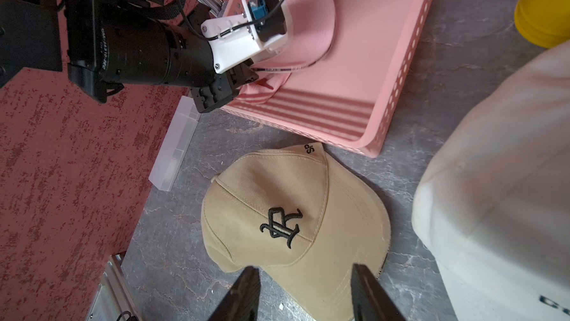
Question: The white cap at (514,167): does the gripper go up or down in its camera picture to point straight at it? Answer in a sentence.
Answer: For pointing at the white cap at (514,167), the required shift in the wrist image is up.

Question: left/right distance from the fingertips to the white cap at (514,167)
A rough figure will do. Answer in a sentence.
Answer: The left/right gap between the gripper fingers and the white cap at (514,167) measures 12 centimetres to the right.

Question: How far forward, along the gripper's axis, is the white cap at (514,167) from the tips of the jaws? A rough figure will do. Answer in a sentence.
Answer: Only counting the approach direction, the white cap at (514,167) is forward of the fingertip plane by 4 centimetres.

